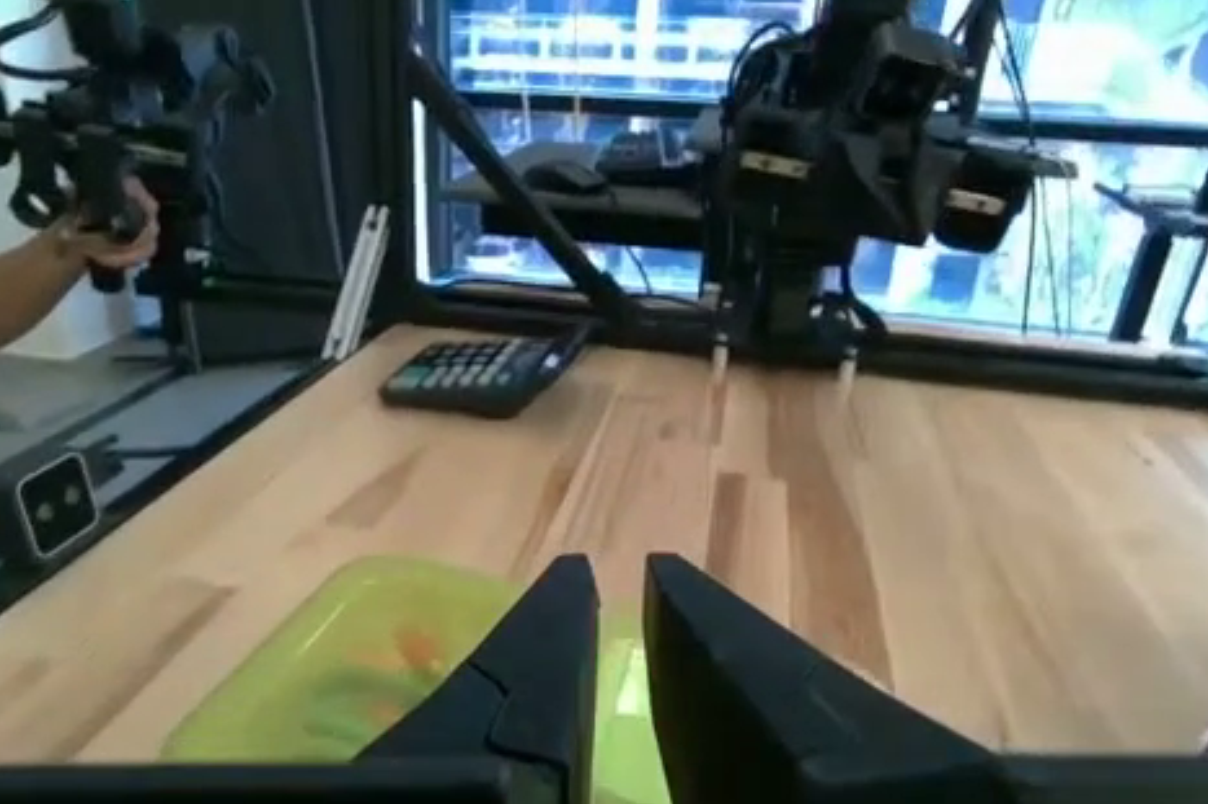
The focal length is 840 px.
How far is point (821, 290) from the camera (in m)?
0.735
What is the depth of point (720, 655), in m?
0.075
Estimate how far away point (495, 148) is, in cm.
73.7
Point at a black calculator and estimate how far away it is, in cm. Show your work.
Pixel: (477, 378)
Edge pixels: (380, 388), (563, 371)
Size in the image = sqrt((563 - 380)**2 + (388 - 371)**2) = 184 px
Physical size ~ 13.6 cm
Depth = focal length * physical size / size in the image = 840 * 13.6 / 184 = 62.1 cm
